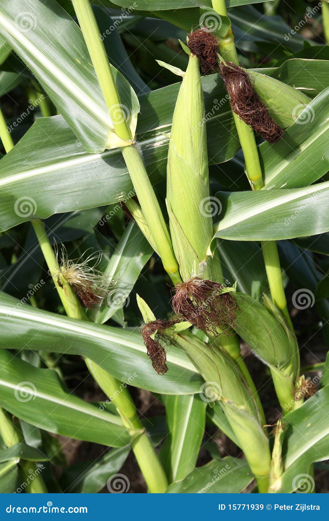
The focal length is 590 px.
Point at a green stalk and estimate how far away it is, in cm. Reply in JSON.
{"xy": [105, 378], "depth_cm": 77.8}
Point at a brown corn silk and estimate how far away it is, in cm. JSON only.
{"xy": [248, 102], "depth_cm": 63.1}
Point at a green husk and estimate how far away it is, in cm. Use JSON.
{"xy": [190, 179], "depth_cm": 61.6}
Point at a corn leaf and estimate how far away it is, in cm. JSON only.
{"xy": [123, 271], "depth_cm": 80.2}
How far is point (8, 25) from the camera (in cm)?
66.9
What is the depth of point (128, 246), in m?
0.80
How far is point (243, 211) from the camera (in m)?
0.66
